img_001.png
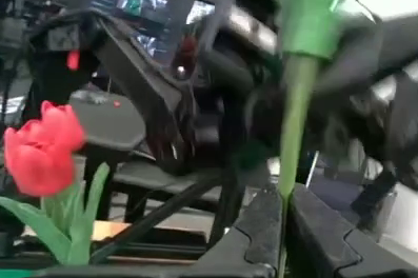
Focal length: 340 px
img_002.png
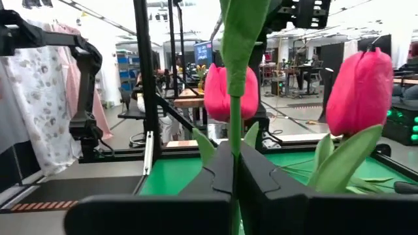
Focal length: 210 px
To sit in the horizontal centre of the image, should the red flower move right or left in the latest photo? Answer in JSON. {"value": "left"}
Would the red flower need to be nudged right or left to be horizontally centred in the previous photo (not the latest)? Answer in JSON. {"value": "right"}
